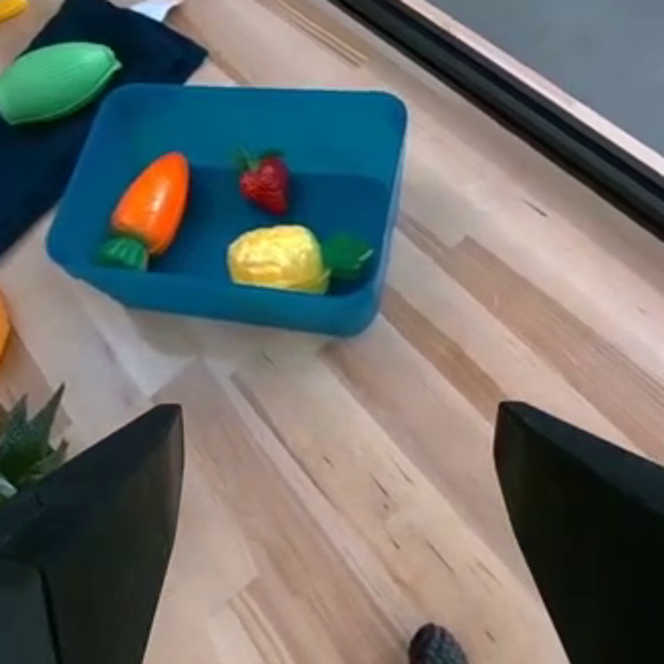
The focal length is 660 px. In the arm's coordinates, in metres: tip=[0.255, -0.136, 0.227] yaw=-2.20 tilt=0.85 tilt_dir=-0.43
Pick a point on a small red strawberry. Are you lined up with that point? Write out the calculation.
Small red strawberry: at (265, 174)
Where the gripper would land if lowered vertically: (414, 575)
Error right in the image ≈ -0.069 m
Error up in the image ≈ 0.222 m
Image right, in the arm's axes = (cos(yaw), sin(yaw)) = (cos(-2.20), sin(-2.20)) = (-0.589, -0.808)
Image up, in the arm's axes = (-sin(yaw), cos(yaw)) = (0.808, -0.589)
Move = error right × image right + error up × image up = -0.069 × (-0.589, -0.808) + 0.222 × (0.808, -0.589) = (0.220, -0.075) m
New position = tip + move = (0.255, -0.136) + (0.220, -0.075) = (0.475, -0.211) m
Length of the move = √(0.220² + (-0.075)²) = 0.232 m
Lined up (within 0.02 m)? 0.232 ≥ 0.02, so no
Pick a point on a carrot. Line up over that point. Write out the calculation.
Carrot: at (154, 202)
Where the gripper would land if lowered vertically: (414, 575)
Error right in the image ≈ -0.137 m
Error up in the image ≈ 0.210 m
Image right, in the arm's axes = (cos(yaw), sin(yaw)) = (cos(-2.20), sin(-2.20)) = (-0.589, -0.808)
Image up, in the arm's axes = (-sin(yaw), cos(yaw)) = (0.808, -0.589)
Move = error right × image right + error up × image up = -0.137 × (-0.589, -0.808) + 0.210 × (0.808, -0.589) = (0.250, -0.013) m
New position = tip + move = (0.255, -0.136) + (0.250, -0.013) = (0.505, -0.149) m
Length of the move = √(0.250² + (-0.013)²) = 0.250 m
Lined up already (within 0.02 m)? 0.250 ≥ 0.02, so no
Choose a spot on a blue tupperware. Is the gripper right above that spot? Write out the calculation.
Blue tupperware: at (338, 128)
Where the gripper would land if lowered vertically: (414, 575)
Error right in the image ≈ -0.022 m
Error up in the image ≈ 0.240 m
Image right, in the arm's axes = (cos(yaw), sin(yaw)) = (cos(-2.20), sin(-2.20)) = (-0.589, -0.808)
Image up, in the arm's axes = (-sin(yaw), cos(yaw)) = (0.808, -0.589)
Move = error right × image right + error up × image up = -0.022 × (-0.589, -0.808) + 0.240 × (0.808, -0.589) = (0.207, -0.124) m
New position = tip + move = (0.255, -0.136) + (0.207, -0.124) = (0.462, -0.260) m
Length of the move = √(0.207² + (-0.124)²) = 0.241 m
Lined up (within 0.02 m)? 0.241 ≥ 0.02, so no
